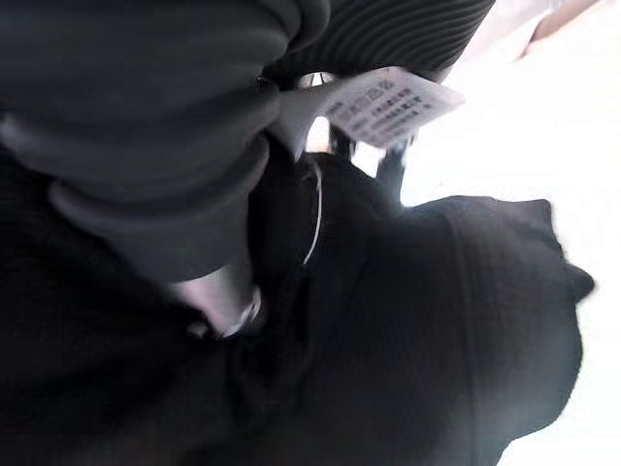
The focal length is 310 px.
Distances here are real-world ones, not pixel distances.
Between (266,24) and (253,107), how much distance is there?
0.017 meters

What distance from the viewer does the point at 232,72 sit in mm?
68

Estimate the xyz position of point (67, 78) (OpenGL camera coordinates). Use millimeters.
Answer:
(-55, 41, -73)

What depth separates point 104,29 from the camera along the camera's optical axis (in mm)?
68

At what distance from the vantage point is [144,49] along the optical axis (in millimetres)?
72

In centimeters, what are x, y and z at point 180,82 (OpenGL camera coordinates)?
(-2.9, 4.2, -7.8)

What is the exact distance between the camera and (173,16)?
68 mm

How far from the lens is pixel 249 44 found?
6.5cm

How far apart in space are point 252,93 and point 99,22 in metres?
0.036

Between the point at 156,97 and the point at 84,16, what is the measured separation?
2.1 centimetres

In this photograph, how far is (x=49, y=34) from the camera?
0.212 ft

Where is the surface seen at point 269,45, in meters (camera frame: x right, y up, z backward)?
(-0.006, 0.045, -0.067)

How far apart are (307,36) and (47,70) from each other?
0.063 meters

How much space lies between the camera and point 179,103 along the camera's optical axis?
0.272 ft

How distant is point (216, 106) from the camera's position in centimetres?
7.2

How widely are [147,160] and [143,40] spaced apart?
0.029 meters

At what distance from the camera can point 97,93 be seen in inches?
3.07
